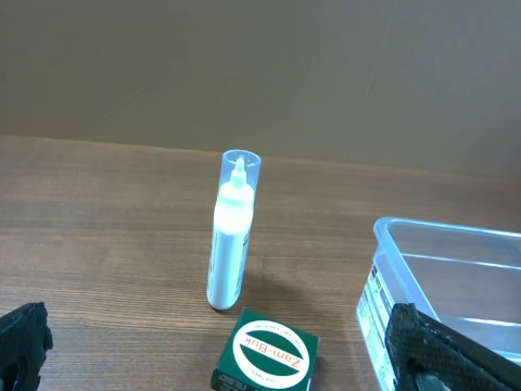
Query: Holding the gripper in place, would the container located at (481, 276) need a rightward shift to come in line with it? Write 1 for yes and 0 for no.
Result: 0
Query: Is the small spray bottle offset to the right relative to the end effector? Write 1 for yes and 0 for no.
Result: 1
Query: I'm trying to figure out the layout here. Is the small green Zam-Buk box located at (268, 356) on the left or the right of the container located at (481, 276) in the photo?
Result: left
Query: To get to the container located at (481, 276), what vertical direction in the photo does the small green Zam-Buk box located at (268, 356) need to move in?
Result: up
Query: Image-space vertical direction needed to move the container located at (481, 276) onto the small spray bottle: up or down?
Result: up
